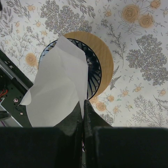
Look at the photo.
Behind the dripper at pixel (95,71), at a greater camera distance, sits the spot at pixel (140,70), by 0.167 m.
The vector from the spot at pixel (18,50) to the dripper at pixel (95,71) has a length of 0.335 m.
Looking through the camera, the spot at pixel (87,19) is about 0.350 m away.
